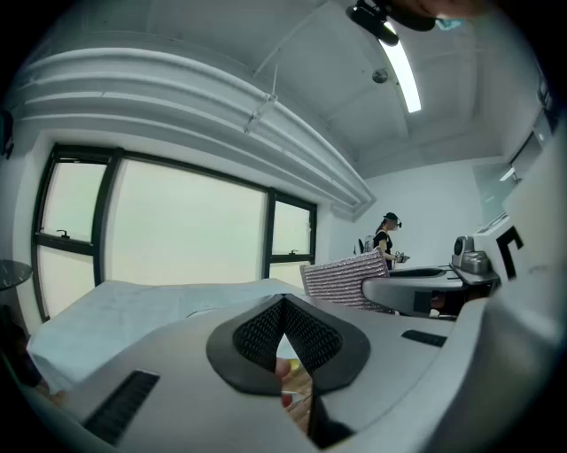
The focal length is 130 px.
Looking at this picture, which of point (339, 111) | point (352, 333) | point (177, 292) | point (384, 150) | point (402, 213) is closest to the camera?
point (352, 333)

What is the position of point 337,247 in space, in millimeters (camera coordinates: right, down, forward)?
(912, 323, 2093)

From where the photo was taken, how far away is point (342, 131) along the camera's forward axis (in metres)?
2.151

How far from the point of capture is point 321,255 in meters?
2.024

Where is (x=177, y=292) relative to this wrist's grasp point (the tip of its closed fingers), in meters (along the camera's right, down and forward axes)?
(-0.670, 0.357, 0.559)

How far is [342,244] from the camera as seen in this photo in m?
2.196

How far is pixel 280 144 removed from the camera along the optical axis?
117.9 centimetres

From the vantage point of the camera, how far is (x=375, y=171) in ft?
7.790

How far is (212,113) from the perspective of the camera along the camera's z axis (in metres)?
0.774

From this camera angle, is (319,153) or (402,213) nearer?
(319,153)

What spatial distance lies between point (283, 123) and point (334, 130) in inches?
75.28

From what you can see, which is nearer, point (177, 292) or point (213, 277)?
point (177, 292)

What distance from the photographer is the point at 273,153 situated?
1.335 m

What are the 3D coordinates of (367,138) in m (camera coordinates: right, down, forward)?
(1.756, -1.859, 2.196)

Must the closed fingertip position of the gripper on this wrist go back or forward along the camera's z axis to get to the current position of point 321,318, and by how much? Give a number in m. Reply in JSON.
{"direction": "back", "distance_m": 0.040}

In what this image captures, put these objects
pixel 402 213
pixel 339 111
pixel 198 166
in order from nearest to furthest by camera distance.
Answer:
pixel 198 166
pixel 339 111
pixel 402 213

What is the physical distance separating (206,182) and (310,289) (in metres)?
1.500

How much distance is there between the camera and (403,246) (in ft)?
6.131

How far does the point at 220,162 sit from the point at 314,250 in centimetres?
178.1

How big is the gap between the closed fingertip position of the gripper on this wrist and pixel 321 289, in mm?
90

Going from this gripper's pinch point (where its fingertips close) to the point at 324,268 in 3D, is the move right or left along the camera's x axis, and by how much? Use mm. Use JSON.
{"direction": "right", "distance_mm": 51}

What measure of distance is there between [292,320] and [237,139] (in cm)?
146.0

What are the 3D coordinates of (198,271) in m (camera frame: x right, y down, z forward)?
(-0.839, 0.438, 1.182)

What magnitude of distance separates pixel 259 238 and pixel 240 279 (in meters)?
0.532

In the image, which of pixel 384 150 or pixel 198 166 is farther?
pixel 384 150

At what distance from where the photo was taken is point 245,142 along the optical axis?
1170mm

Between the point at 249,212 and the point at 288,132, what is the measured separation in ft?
3.175
